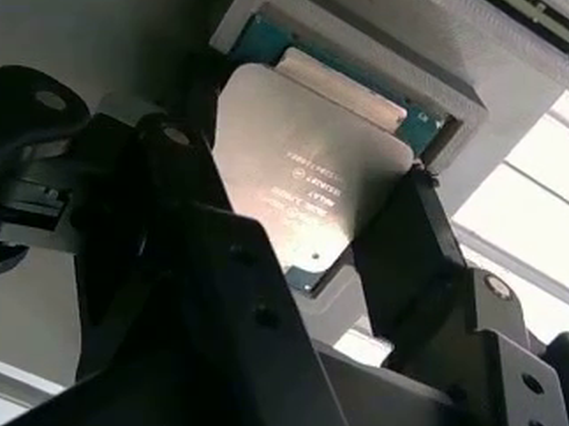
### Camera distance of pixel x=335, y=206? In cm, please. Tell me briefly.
From the lens, pixel x=335, y=206 is about 14.8 centimeters away.

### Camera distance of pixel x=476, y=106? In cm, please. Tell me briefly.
From the lens, pixel x=476, y=106 is about 14.5 centimeters away.

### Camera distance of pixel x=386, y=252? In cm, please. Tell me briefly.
From the lens, pixel x=386, y=252 is about 14.3 centimeters away.

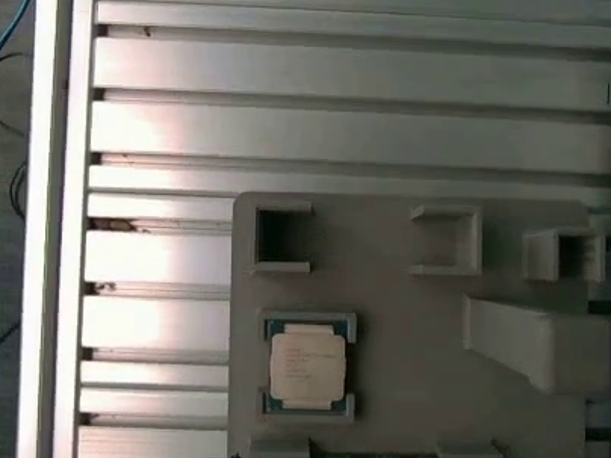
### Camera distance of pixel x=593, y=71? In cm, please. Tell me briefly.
From the lens, pixel x=593, y=71 is about 37.0 centimeters away.

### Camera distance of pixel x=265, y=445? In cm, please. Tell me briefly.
From the lens, pixel x=265, y=445 is about 34.3 centimeters away.

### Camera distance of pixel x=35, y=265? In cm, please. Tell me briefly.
From the lens, pixel x=35, y=265 is about 36.7 centimeters away.

